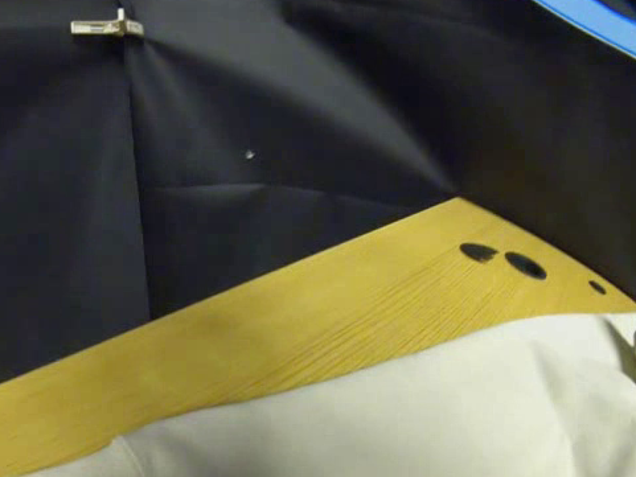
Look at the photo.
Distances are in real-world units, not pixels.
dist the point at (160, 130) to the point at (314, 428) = 49.6 cm
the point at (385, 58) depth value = 52.7 cm
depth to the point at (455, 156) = 56.1 cm
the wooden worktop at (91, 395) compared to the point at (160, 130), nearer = The wooden worktop at (91, 395)
